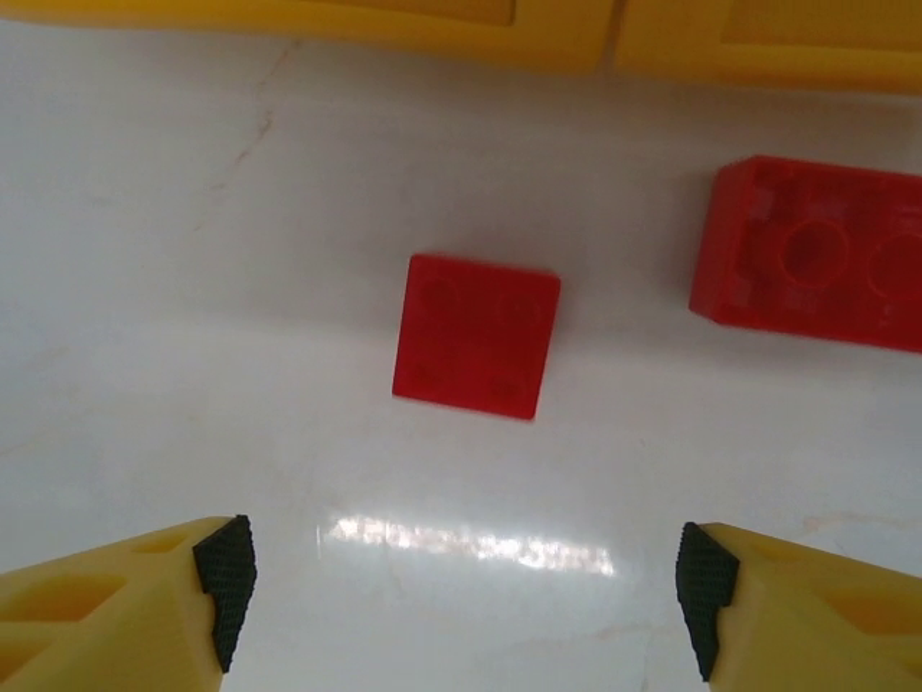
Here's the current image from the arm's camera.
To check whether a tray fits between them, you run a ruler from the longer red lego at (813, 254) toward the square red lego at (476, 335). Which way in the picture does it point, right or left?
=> left
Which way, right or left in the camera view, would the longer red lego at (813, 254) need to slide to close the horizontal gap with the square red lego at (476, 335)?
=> left
